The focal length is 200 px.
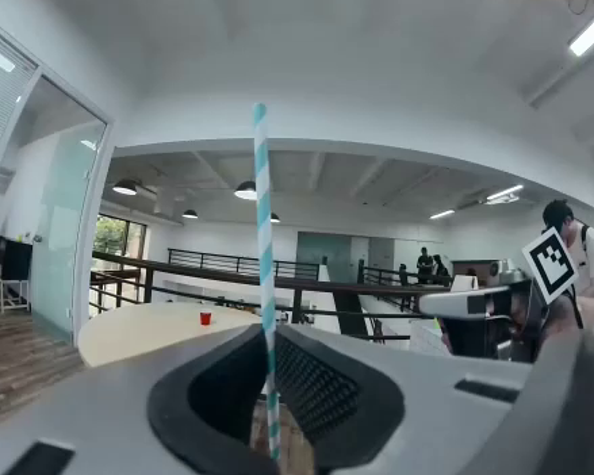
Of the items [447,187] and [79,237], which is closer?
[79,237]

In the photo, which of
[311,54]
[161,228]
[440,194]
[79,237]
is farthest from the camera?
[161,228]

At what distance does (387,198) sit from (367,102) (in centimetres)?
606.5

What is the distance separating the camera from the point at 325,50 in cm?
170.2

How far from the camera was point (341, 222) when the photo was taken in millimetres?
7800

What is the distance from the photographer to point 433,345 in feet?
3.661

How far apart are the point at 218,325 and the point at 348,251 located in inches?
289.06

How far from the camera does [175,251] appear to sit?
7.548 m

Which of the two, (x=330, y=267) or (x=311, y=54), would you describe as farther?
(x=330, y=267)

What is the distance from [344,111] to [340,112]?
42 mm

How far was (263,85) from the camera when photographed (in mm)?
1698

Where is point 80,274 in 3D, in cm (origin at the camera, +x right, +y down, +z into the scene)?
(-205.9, 39.3, 132.4)

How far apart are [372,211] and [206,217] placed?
6.566 meters

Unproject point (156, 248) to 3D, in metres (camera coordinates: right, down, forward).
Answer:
(-5.392, 0.475, 6.773)

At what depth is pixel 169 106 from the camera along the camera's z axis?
1.693m

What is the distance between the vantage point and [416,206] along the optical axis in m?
7.548

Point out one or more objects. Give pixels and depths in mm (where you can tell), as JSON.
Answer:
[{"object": "red cup", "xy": [204, 318], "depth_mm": 997}, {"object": "blue-and-white striped straw", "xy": [263, 240]}]

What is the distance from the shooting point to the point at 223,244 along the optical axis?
25.174 feet
